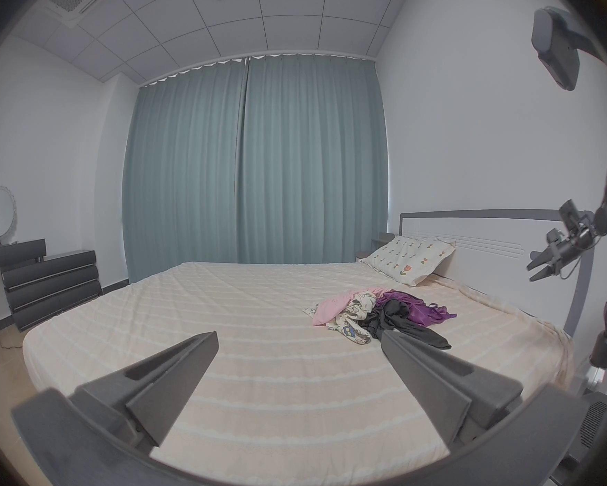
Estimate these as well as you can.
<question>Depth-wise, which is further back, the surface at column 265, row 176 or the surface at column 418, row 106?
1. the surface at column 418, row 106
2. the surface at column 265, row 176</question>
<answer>2. the surface at column 265, row 176</answer>
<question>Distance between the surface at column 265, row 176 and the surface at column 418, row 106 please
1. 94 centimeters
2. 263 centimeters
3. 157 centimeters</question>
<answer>3. 157 centimeters</answer>
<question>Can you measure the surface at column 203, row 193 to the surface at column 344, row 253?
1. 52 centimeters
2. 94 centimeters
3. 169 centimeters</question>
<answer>3. 169 centimeters</answer>
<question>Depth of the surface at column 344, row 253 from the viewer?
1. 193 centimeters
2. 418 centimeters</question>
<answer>1. 193 centimeters</answer>
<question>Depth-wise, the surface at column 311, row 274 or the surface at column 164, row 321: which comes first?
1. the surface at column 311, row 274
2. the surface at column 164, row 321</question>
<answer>2. the surface at column 164, row 321</answer>
